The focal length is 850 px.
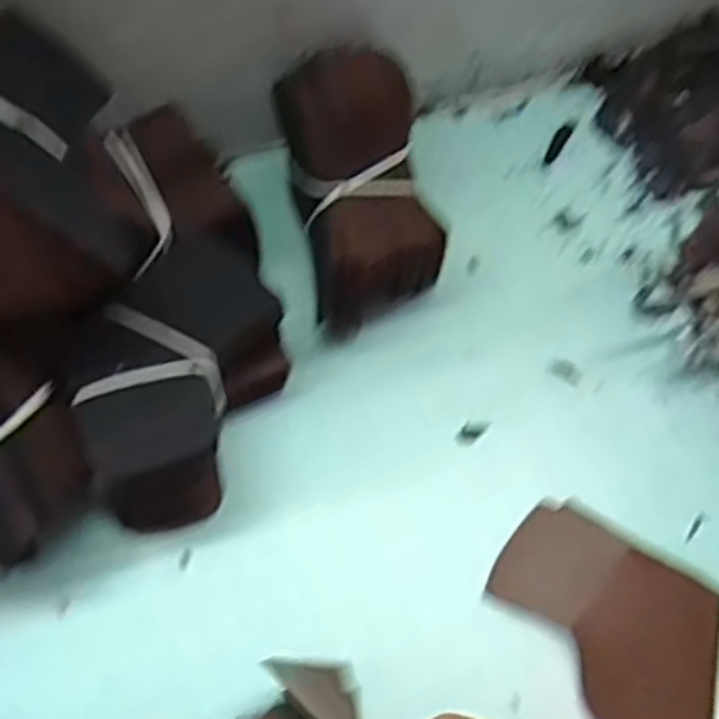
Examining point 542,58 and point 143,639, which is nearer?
point 143,639

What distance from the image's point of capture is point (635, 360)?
1.781ft

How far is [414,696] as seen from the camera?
0.476 meters

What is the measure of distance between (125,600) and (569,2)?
48.0 centimetres

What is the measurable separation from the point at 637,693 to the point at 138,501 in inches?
11.62

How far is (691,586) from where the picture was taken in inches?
19.08

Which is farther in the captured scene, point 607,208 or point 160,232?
point 607,208

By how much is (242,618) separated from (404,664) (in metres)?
0.097

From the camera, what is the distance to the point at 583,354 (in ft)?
1.789

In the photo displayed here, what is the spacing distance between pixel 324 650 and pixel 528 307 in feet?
0.822

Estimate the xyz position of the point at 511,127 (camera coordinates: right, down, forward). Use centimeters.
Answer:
(10.9, -16.7, 61.5)

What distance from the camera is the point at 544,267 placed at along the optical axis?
22.55 inches

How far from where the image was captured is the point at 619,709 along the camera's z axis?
45.9cm

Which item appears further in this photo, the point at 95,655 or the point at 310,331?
the point at 310,331

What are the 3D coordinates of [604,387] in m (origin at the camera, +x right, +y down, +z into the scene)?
(0.153, 0.018, 0.534)

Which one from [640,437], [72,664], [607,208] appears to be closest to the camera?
[72,664]

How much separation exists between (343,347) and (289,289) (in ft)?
0.170

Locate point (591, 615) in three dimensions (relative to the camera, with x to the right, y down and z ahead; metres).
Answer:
(0.129, 0.143, 0.474)

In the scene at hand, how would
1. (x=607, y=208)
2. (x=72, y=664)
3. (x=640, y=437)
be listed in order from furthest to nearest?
(x=607, y=208)
(x=640, y=437)
(x=72, y=664)

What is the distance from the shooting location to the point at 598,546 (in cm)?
49.4

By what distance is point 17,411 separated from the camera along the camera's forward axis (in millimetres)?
423

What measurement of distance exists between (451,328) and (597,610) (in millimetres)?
191

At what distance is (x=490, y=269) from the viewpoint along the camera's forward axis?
0.570 m
